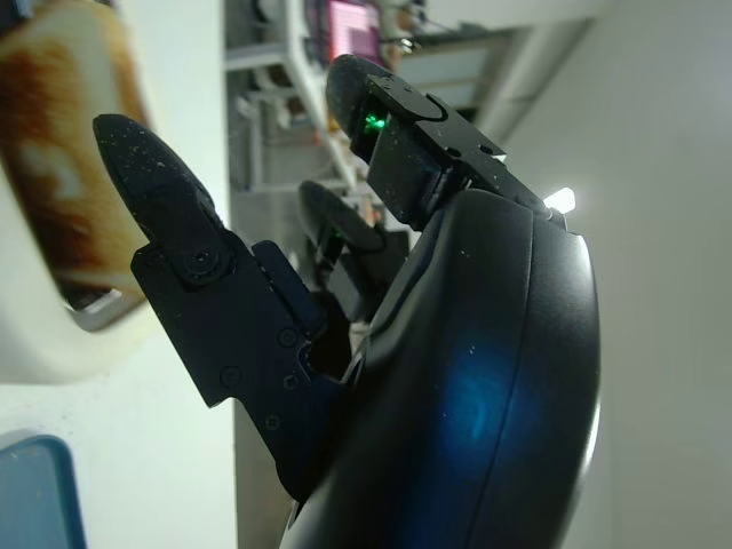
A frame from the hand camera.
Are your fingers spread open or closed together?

Spread open

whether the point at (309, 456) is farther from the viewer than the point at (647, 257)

No

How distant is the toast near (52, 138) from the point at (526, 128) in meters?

5.05m

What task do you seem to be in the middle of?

Making toast

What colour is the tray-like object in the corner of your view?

Blue

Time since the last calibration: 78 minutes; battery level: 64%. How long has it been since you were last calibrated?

78 minutes

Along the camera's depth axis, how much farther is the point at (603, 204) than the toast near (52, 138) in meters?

2.92m

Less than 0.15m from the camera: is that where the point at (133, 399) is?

No

